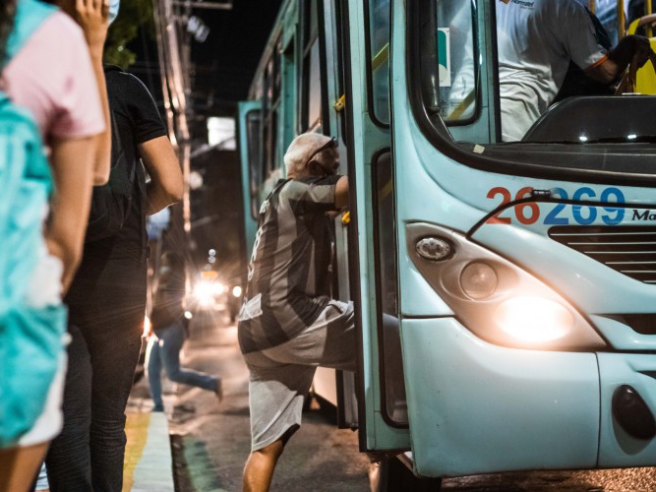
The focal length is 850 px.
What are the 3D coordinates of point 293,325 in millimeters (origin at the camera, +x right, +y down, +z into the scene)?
(-147, 337, 3627)

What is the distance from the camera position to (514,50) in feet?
12.3

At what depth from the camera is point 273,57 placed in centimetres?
788

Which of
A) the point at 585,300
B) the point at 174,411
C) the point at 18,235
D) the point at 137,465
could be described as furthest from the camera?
the point at 174,411

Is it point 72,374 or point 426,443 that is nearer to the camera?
point 72,374

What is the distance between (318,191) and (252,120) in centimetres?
540

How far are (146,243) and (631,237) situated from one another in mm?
1683

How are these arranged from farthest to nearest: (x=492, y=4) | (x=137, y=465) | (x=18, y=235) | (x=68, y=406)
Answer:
(x=137, y=465) > (x=492, y=4) > (x=68, y=406) > (x=18, y=235)

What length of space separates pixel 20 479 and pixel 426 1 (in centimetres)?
227

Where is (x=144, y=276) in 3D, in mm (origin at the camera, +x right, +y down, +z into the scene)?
(-598, 97, 2767)

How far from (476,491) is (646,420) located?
1964mm

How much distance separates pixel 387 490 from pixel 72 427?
1857 mm

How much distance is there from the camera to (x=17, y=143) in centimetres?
145

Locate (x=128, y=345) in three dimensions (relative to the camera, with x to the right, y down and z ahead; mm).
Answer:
(-628, 314, 2679)

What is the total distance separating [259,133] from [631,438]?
6.44m

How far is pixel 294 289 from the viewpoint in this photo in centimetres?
366

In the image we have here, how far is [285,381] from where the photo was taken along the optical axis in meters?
3.75

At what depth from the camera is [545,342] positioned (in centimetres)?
294

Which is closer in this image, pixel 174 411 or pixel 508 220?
pixel 508 220

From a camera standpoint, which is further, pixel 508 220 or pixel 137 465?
pixel 137 465

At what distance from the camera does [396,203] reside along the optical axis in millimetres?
3088

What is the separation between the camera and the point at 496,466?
117 inches

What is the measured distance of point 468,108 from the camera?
11.3ft
